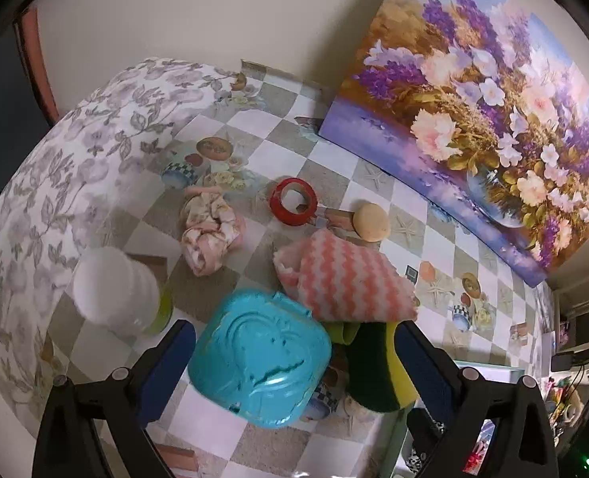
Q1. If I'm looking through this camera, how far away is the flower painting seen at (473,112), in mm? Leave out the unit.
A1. 237

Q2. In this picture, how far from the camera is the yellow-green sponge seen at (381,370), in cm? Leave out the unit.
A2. 16.8

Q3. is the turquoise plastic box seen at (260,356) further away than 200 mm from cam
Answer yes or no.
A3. no

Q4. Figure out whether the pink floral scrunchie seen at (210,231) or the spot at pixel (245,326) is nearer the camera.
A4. spot at pixel (245,326)

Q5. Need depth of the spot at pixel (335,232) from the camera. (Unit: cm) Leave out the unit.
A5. 28.8

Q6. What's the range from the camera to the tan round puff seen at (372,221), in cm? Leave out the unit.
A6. 29.0

